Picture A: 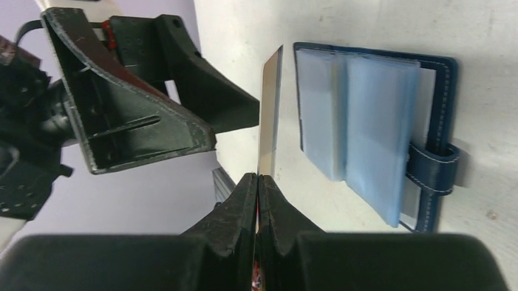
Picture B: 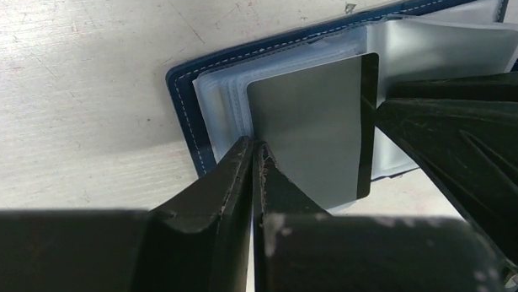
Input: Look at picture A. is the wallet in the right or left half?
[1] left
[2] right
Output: [2] right
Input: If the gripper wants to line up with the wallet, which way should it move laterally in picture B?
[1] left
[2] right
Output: [2] right
